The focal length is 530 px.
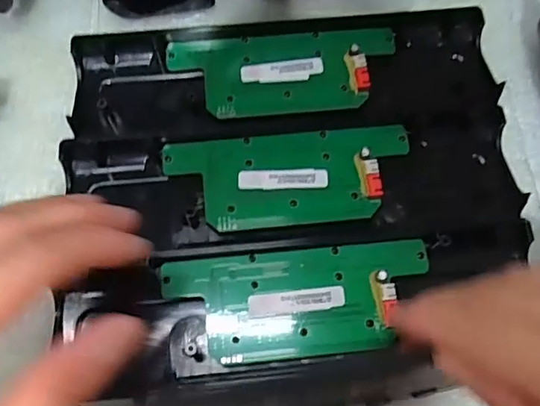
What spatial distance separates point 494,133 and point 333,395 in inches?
6.94

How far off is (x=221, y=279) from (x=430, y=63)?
184 millimetres

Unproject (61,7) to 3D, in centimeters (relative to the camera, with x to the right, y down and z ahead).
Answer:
(-13.8, -12.9, 35.2)

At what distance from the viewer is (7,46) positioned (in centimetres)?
34.0

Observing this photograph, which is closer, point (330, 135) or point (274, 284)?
point (274, 284)

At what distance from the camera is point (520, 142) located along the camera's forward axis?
1.046ft

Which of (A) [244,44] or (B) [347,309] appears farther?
(A) [244,44]

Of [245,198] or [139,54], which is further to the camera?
[139,54]

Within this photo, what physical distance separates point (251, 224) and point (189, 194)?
42 millimetres

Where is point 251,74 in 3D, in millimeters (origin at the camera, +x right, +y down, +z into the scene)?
(-11, -77, 320)

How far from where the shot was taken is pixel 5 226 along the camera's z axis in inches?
6.49

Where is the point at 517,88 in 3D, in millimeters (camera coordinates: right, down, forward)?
(154, -71, 330)

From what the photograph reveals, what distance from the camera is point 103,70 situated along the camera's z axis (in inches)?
12.76

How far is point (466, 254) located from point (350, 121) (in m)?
0.10

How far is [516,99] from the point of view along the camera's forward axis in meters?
0.33

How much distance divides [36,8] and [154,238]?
0.607ft

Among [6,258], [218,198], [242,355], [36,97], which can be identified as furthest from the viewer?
[36,97]

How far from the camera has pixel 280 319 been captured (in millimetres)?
269

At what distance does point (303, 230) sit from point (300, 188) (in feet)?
0.08

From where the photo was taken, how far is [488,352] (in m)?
0.18

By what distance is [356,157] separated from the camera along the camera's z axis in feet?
0.98

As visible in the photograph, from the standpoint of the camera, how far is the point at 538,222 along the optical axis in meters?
0.30

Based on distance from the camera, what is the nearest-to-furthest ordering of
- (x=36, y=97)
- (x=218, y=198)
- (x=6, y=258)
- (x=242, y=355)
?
(x=6, y=258)
(x=242, y=355)
(x=218, y=198)
(x=36, y=97)
